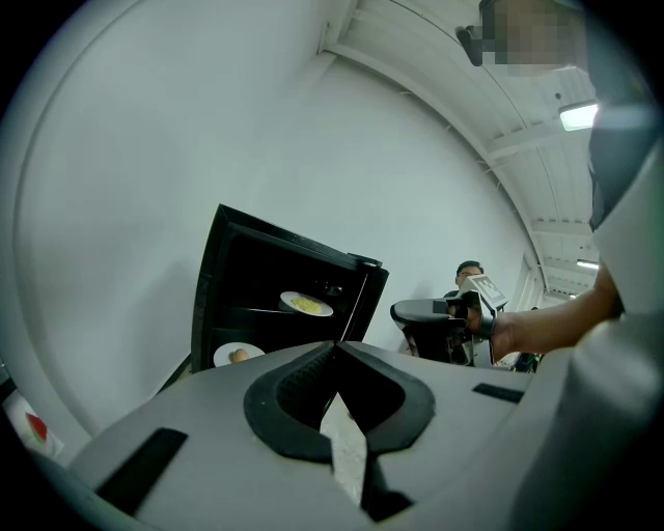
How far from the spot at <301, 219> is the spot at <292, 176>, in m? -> 0.276 m
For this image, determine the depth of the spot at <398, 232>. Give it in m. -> 1.107 m
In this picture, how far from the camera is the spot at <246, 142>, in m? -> 0.706 m
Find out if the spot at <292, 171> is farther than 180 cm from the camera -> no
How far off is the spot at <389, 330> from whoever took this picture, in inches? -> 47.7 in
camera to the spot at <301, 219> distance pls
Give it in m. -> 0.930 m
